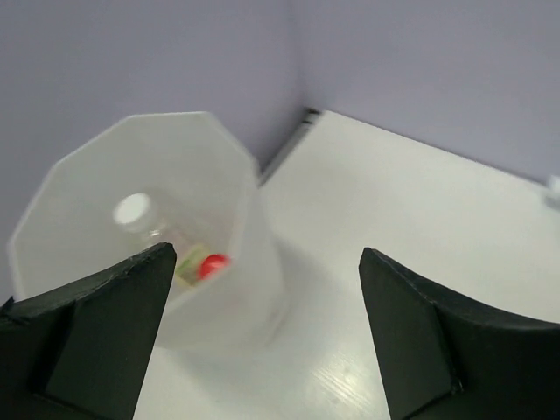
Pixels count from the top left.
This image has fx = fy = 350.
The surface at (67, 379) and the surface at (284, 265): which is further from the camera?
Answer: surface at (284, 265)
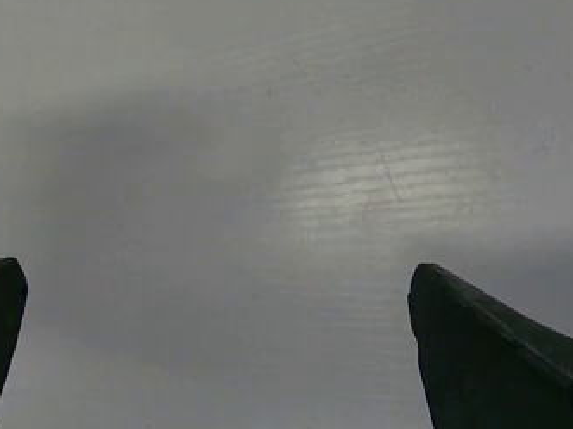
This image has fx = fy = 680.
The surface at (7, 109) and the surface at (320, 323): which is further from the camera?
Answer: surface at (7, 109)
